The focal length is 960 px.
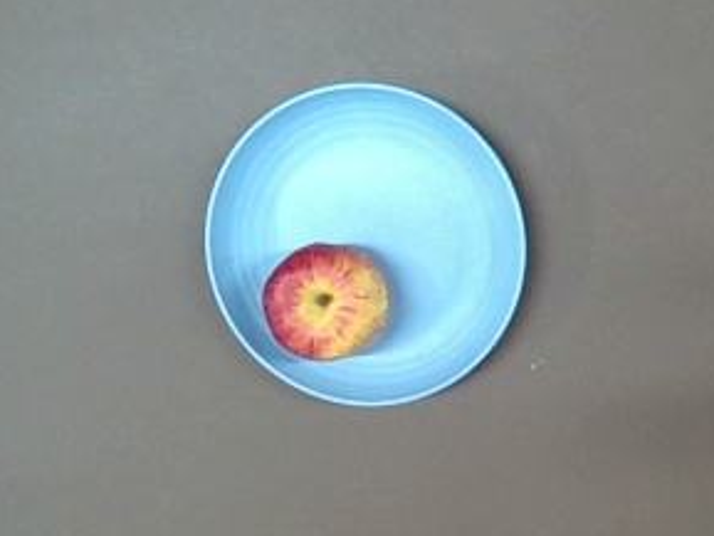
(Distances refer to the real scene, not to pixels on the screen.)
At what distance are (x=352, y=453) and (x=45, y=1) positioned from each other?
0.34 m

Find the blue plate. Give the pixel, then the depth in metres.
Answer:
(423,198), 0.612 metres

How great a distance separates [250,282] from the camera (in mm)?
634

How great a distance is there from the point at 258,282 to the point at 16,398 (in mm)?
192

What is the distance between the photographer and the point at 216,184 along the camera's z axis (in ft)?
2.01

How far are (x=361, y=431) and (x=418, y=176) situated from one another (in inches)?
6.80

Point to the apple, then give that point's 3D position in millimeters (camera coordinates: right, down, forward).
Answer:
[324,302], at (-17, 21, 577)

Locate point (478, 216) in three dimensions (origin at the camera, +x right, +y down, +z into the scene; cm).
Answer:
(7.6, -3.2, 60.4)

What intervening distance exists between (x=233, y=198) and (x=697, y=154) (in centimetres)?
29.0

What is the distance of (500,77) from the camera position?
0.60m

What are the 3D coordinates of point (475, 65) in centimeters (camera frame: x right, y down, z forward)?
(7.4, -12.4, 60.0)

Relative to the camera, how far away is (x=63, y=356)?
0.68m

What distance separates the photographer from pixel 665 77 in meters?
0.58

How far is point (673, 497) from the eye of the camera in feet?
1.98

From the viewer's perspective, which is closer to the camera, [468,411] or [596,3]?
[596,3]

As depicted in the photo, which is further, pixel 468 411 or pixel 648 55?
pixel 468 411

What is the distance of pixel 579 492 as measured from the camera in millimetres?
617

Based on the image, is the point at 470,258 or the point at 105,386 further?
the point at 105,386

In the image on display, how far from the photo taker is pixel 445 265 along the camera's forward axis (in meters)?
0.61
